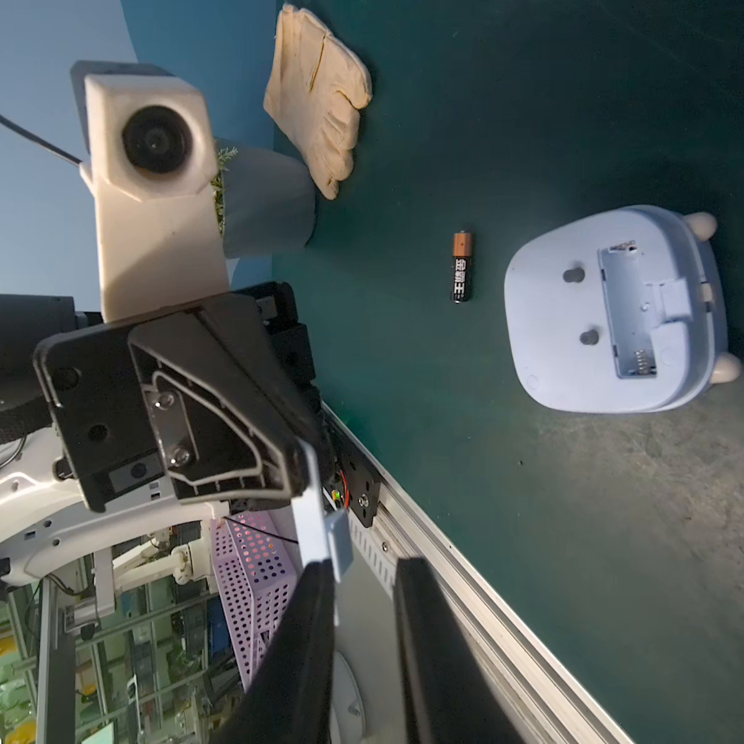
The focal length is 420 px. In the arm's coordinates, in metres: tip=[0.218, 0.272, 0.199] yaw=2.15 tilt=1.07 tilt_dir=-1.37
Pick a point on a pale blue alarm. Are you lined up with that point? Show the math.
Pale blue alarm: pixel (573, 310)
Going straight down, the gripper lands at: (729, 442)
Error right in the picture ≈ -0.052 m
Error up in the picture ≈ 0.054 m
Picture right, in the arm's axes = (cos(yaw), sin(yaw)) = (cos(2.15), sin(2.15)) = (-0.547, 0.837)
Picture up, in the arm's axes = (-sin(yaw), cos(yaw)) = (-0.837, -0.547)
Move = error right × picture right + error up × picture up = -0.052 × (-0.547, 0.837) + 0.054 × (-0.837, -0.547) = (-0.017, -0.073) m
New position = tip + move = (0.218, 0.272) + (-0.017, -0.073) = (0.201, 0.199) m
Length of the move = √((-0.017)² + (-0.073)²) = 0.075 m
Lined up (within 0.02 m)? 0.075 ≥ 0.02, so no
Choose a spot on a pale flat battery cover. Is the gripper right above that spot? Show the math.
Pale flat battery cover: pixel (317, 515)
Going straight down, the gripper lands at: (729, 442)
Error right in the picture ≈ -0.024 m
Error up in the picture ≈ 0.006 m (as if seen from straight overhead; perspective puts the point's pixel below the landing spot)
Picture right, in the arm's axes = (cos(yaw), sin(yaw)) = (cos(2.15), sin(2.15)) = (-0.547, 0.837)
Picture up, in the arm's axes = (-sin(yaw), cos(yaw)) = (-0.837, -0.547)
Move = error right × picture right + error up × picture up = -0.024 × (-0.547, 0.837) + 0.006 × (-0.837, -0.547) = (0.008, -0.023) m
New position = tip + move = (0.218, 0.272) + (0.008, -0.023) = (0.226, 0.249) m
Length of the move = √(0.008² + (-0.023)²) = 0.024 m
Lined up (within 0.02 m)? 0.024 ≥ 0.02, so no
